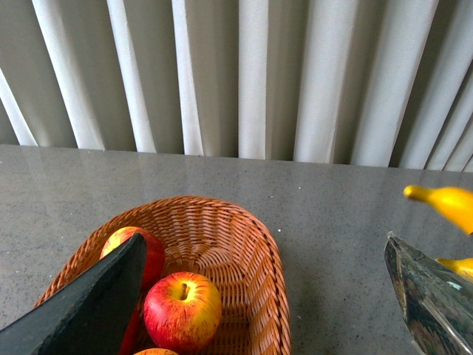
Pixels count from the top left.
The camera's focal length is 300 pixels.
The end effector points straight at the red apple at (182, 305) after shifting 2 inches left and 6 inches down.
By my estimate, the banana basket at (211, 237) is 17 inches from the camera.
